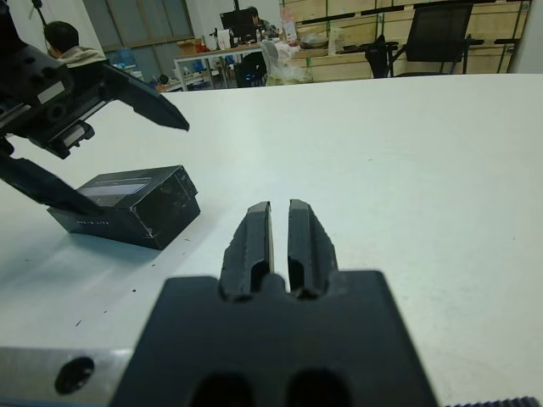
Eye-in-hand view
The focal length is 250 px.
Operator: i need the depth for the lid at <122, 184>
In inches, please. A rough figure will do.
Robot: around 8 in
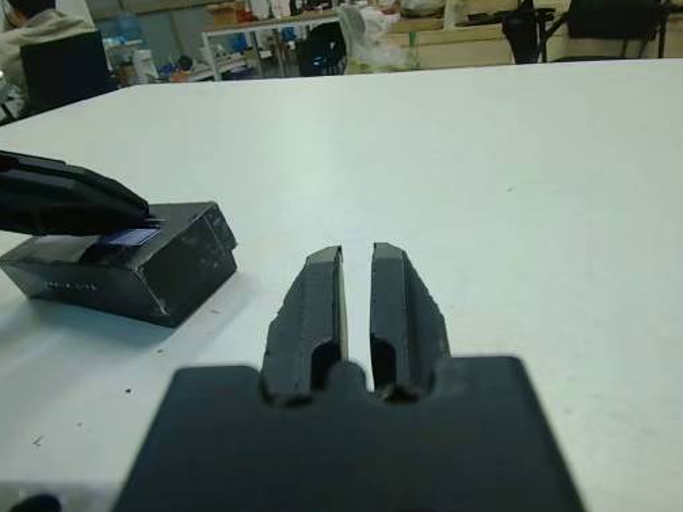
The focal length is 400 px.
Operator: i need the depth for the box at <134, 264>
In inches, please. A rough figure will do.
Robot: around 7 in
